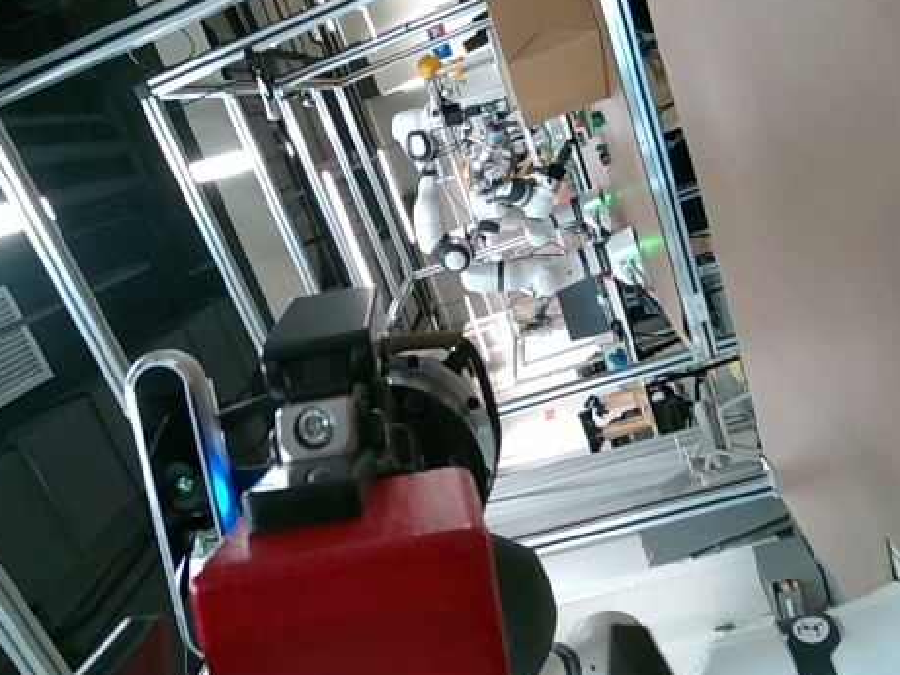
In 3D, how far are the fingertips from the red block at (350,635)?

10 mm

